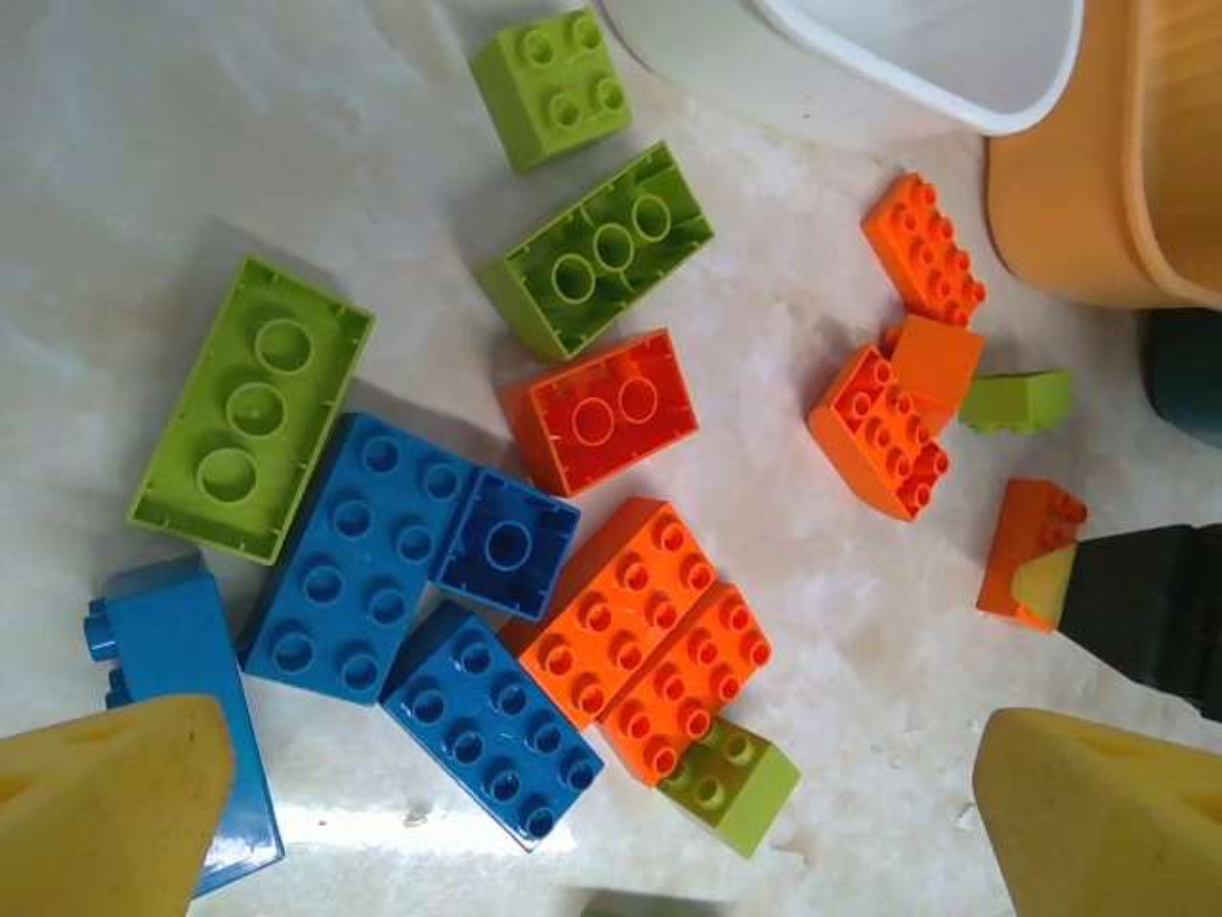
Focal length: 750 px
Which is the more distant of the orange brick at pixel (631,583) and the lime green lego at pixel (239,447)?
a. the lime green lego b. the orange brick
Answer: b.
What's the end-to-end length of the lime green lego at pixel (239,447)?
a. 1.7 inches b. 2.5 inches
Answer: b.
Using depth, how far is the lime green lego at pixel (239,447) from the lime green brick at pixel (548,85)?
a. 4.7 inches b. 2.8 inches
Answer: a.
